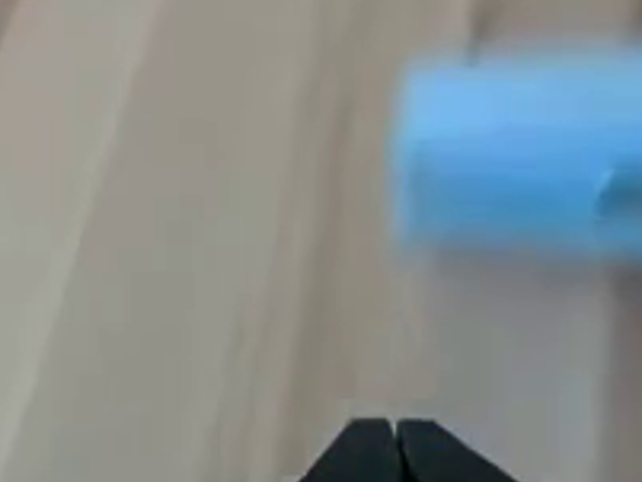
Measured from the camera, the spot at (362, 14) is 29.5 cm away.
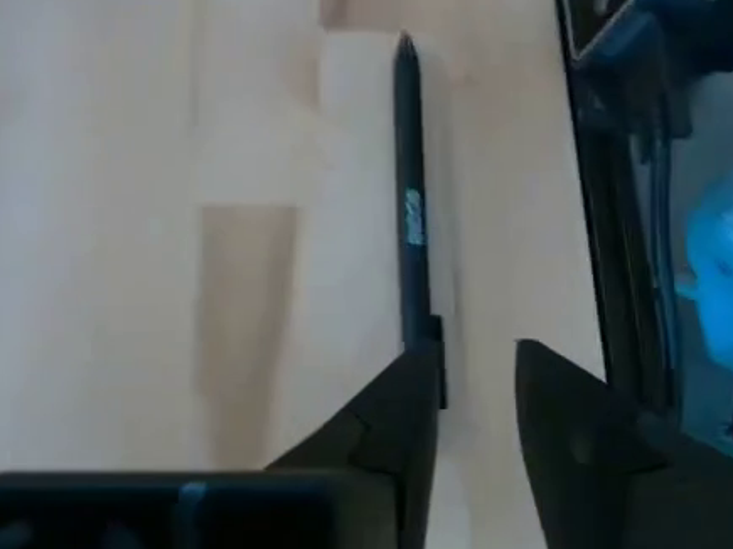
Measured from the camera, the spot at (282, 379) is 17.0 cm away.
